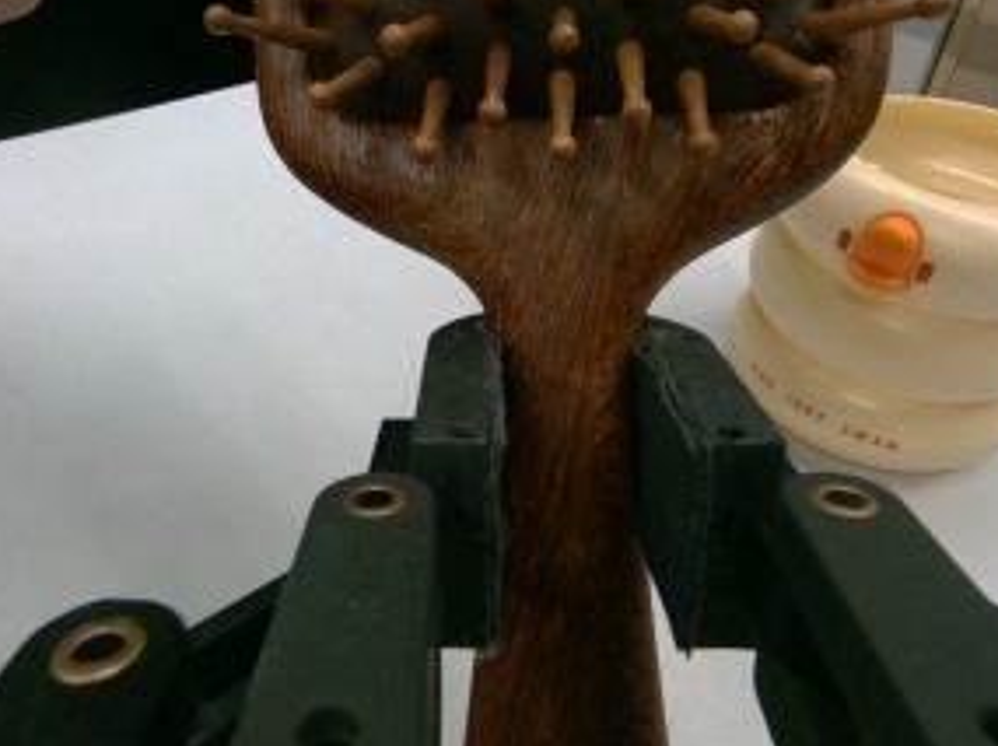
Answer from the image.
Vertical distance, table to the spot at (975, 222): 9.7 cm
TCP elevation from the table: 11.9 cm
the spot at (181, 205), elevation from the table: 0.0 cm
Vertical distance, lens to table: 19.5 cm
